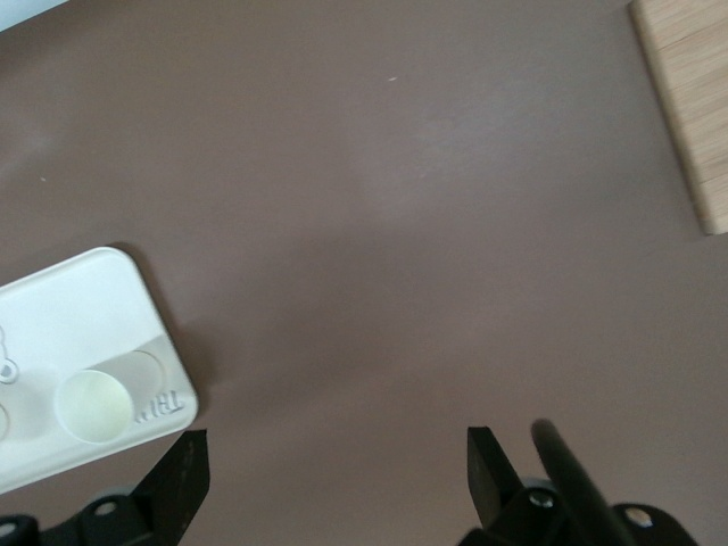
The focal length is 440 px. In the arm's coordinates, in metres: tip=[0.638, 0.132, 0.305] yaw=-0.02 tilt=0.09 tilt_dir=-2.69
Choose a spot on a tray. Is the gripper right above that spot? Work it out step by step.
Tray: pixel (80, 308)
Going straight down, the gripper lands at: (376, 285)
Offset right in the picture ≈ -0.330 m
Offset up in the picture ≈ -0.026 m
Picture right, in the arm's axes = (cos(yaw), sin(yaw)) = (cos(-0.02), sin(-0.02)) = (1.000, -0.020)
Picture up, in the arm's axes = (-sin(yaw), cos(yaw)) = (0.020, 1.000)
Move = offset right · picture right + offset up · picture up = -0.330 · (1.000, -0.020) + (-0.026) · (0.020, 1.000) = (-0.331, -0.019) m
New position = tip + move = (0.638, 0.132) + (-0.331, -0.019) = (0.307, 0.113) m
Distance to move = √((-0.331)² + (-0.019)²) = 0.332 m
Lined up (within 0.02 m)? 0.332 ≥ 0.02, so no
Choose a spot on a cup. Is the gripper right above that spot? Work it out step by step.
Cup: pixel (92, 406)
Going straight down, the gripper lands at: (376, 285)
Offset right in the picture ≈ -0.282 m
Offset up in the picture ≈ -0.112 m
Picture right, in the arm's axes = (cos(yaw), sin(yaw)) = (cos(-0.02), sin(-0.02)) = (1.000, -0.020)
Picture up, in the arm's axes = (-sin(yaw), cos(yaw)) = (0.020, 1.000)
Move = offset right · picture right + offset up · picture up = -0.282 · (1.000, -0.020) + (-0.112) · (0.020, 1.000) = (-0.284, -0.106) m
New position = tip + move = (0.638, 0.132) + (-0.284, -0.106) = (0.354, 0.026) m
Distance to move = √((-0.284)² + (-0.106)²) = 0.303 m
Lined up (within 0.02 m)? 0.303 ≥ 0.02, so no
